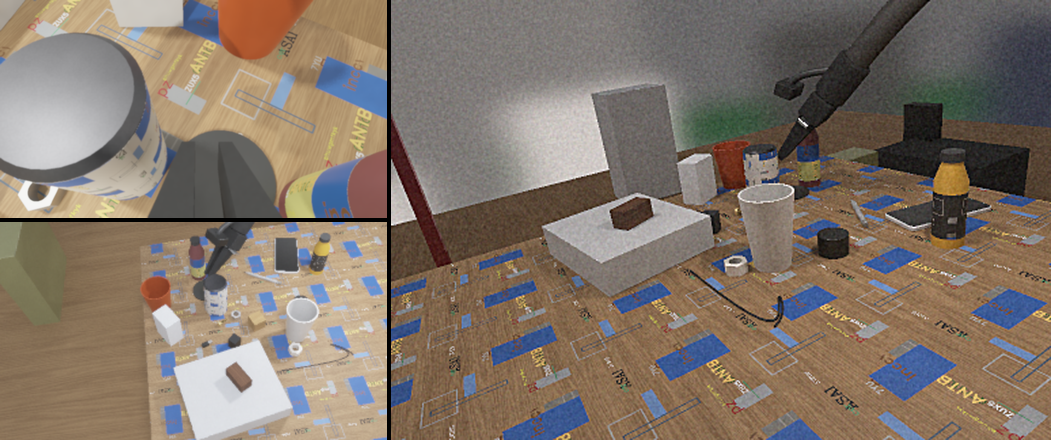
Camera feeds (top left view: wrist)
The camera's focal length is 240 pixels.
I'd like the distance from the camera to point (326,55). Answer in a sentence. Point (326,55) sits 25.3 centimetres from the camera.
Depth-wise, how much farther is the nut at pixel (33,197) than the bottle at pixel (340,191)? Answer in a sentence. Subtracting the depth of the bottle at pixel (340,191) from that of the nut at pixel (33,197) gives 7.0 centimetres.
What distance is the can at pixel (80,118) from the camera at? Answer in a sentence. From where the picture was taken, the can at pixel (80,118) is about 9.1 centimetres away.
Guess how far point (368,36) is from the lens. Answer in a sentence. Point (368,36) lies at roughly 141.5 centimetres from the camera.
